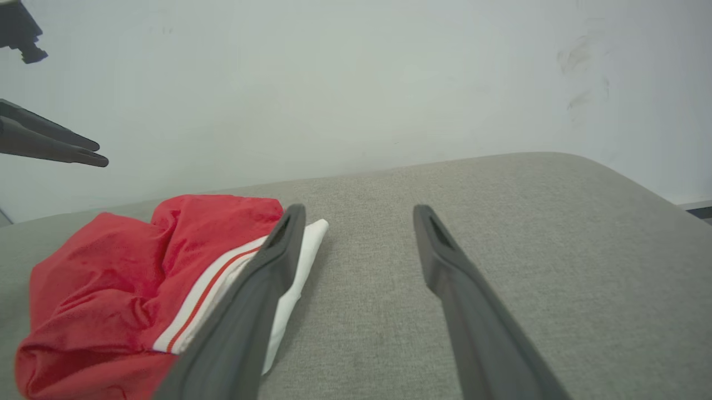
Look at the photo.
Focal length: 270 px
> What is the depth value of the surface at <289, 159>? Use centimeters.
Around 58.3 cm
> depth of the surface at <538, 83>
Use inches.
Around 19.9 in
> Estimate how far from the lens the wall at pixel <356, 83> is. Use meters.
Around 0.509 m
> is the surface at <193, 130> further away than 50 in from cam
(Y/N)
N
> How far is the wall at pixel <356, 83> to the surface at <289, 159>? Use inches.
Around 8.2 in
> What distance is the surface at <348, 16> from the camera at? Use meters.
Around 0.457 m
